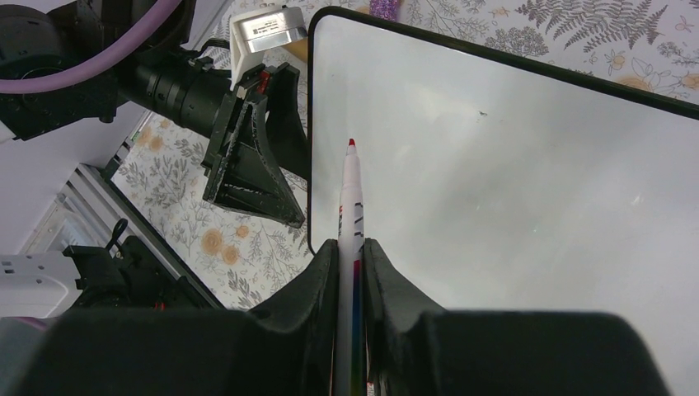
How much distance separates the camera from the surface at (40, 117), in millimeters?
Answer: 247
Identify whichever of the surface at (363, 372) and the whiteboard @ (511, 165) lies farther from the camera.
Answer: whiteboard @ (511, 165)
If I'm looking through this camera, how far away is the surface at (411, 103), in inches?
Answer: 10.4
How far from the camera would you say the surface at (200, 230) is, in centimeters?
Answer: 55.3
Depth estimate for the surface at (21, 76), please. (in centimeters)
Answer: 22.5
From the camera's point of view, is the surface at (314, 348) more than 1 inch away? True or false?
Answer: True
